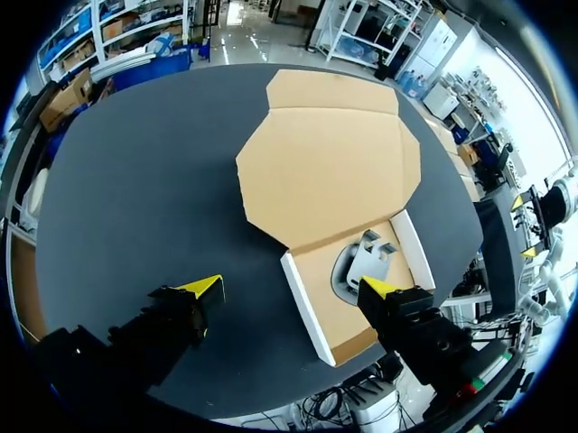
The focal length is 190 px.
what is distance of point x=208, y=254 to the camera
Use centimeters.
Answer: 20.6 cm
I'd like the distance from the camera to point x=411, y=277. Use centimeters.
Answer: 25.2 cm
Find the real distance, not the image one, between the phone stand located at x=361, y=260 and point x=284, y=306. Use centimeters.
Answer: 11.0 cm
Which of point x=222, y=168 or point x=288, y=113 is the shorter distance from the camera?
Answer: point x=288, y=113
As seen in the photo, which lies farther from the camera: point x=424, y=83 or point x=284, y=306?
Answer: point x=424, y=83
